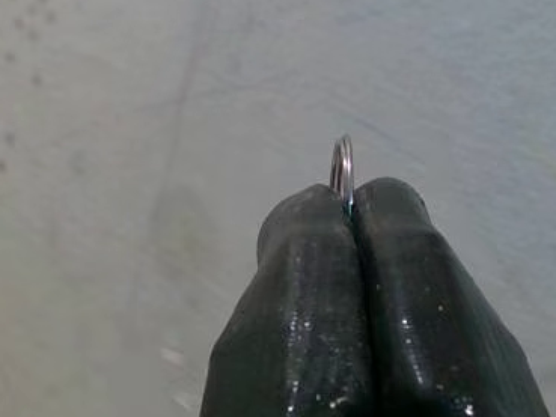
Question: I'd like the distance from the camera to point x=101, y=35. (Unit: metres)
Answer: 0.387 metres.

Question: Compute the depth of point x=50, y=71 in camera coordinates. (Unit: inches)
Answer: 16.8 inches.

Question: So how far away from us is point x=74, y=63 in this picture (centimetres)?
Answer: 40.7 centimetres.

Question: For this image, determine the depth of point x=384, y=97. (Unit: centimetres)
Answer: 26.4 centimetres.

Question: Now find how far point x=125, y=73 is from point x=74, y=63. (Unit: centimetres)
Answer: 5.6 centimetres.

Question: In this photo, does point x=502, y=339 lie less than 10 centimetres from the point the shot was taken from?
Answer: Yes.

